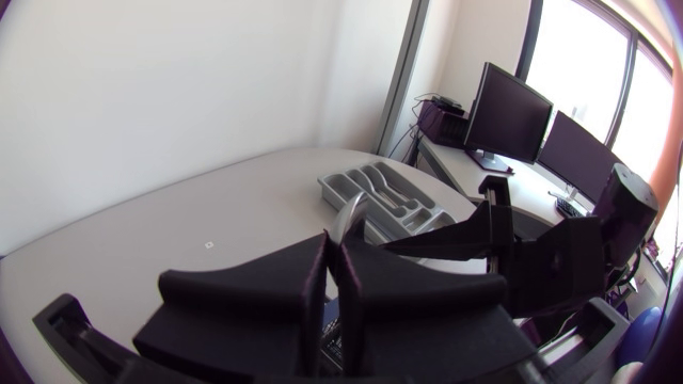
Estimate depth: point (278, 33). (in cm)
64.6 cm
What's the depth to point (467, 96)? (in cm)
180.1 cm
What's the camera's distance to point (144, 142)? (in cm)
49.5 cm
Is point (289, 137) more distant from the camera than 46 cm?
yes
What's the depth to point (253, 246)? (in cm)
50.0 cm
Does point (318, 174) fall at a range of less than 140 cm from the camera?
yes
